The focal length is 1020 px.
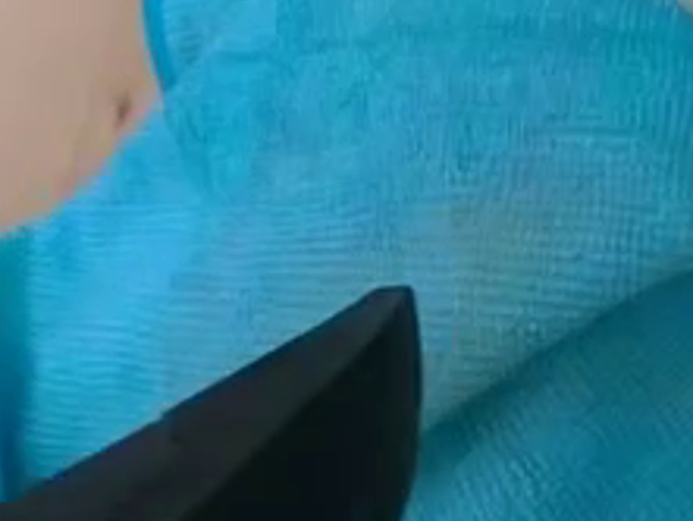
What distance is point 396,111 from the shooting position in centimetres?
15.6

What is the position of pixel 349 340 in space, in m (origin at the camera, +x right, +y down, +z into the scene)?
(0.001, 0.007, 0.094)

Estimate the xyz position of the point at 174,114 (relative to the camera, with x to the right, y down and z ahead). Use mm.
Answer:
(-29, -26, 192)

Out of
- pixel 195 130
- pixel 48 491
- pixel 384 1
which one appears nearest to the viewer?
pixel 48 491

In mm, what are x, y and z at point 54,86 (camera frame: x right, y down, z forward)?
(-63, -40, 249)

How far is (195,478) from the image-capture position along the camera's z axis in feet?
0.23

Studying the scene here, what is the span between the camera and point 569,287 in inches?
5.44

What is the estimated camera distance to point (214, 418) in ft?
0.26

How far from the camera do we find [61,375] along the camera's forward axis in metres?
0.20

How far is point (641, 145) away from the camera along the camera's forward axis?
0.446 feet

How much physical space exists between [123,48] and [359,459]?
17.2 centimetres

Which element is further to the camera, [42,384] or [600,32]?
[42,384]

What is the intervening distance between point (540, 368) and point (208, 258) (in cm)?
6.0

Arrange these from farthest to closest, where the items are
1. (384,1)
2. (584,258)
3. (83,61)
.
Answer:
(83,61)
(384,1)
(584,258)

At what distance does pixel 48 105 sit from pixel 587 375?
150mm

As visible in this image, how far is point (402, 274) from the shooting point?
149 millimetres

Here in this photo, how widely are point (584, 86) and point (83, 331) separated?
0.330 feet

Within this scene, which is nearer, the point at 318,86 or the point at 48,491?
the point at 48,491

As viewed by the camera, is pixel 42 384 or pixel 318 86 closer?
pixel 318 86

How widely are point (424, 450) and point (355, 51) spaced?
0.207ft

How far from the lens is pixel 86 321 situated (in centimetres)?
19.5

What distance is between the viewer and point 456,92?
15.1cm
